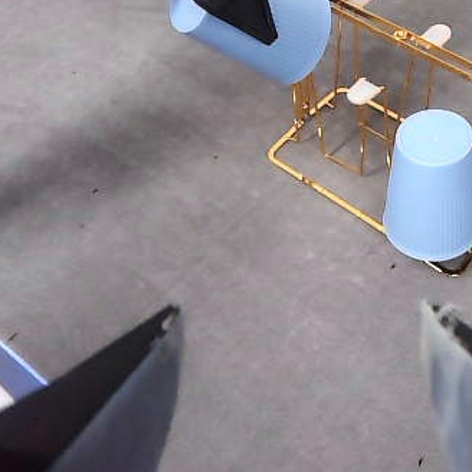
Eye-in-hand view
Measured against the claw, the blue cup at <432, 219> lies right.
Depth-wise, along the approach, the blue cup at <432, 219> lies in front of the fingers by 32.8 cm.
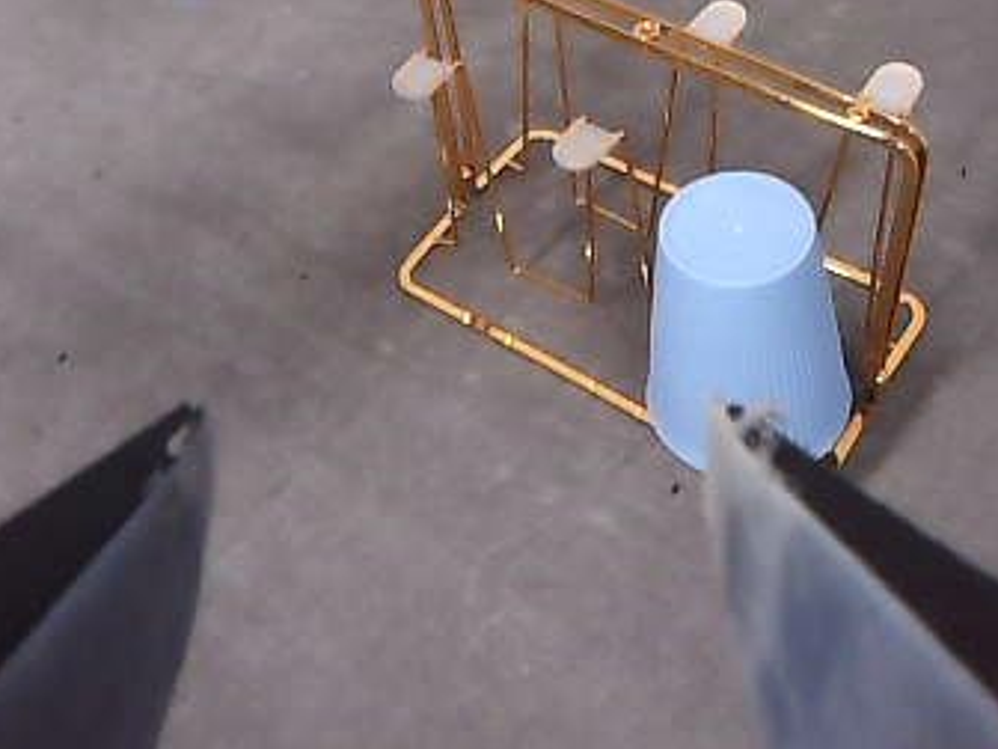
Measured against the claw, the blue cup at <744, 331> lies right.
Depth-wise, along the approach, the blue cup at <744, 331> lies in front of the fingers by 30.4 cm.
